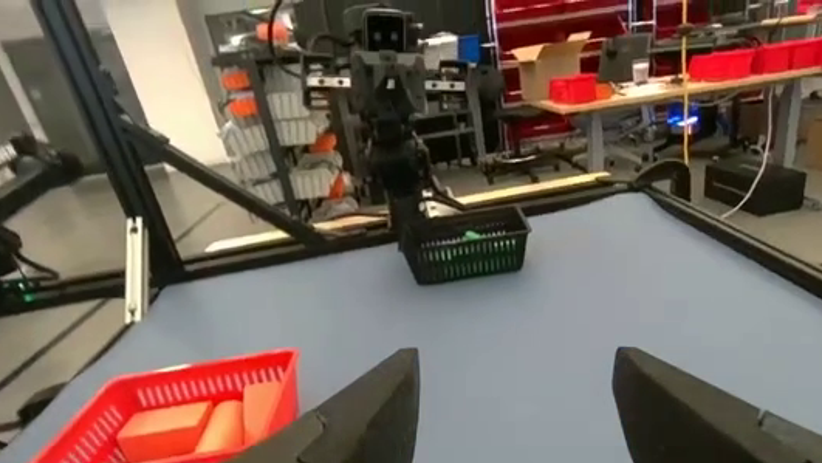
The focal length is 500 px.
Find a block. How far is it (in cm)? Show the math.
Location: (161, 432)
Endpoints: (118, 441), (206, 425)
Span in the image = sqrt((206 - 118)^2 + (441 - 425)^2) = 89 px
Physical span ≈ 6.2 cm
Distance = focal length * physical span / span in the image = 500 * 6.2 / 89 = 34.8 cm
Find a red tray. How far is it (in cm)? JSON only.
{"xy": [82, 449], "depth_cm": 33.0}
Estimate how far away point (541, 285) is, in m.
0.537
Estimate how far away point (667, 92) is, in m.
2.366
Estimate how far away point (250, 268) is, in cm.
70.7
